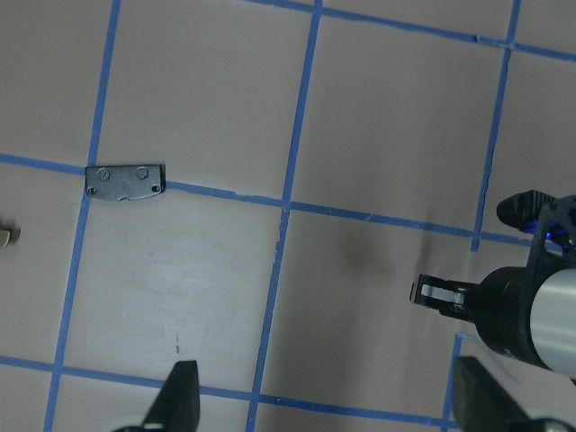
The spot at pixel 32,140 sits 49.8 cm from the camera.
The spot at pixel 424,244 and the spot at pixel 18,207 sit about 49.5 cm from each other.
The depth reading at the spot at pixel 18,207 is 49.8 cm.
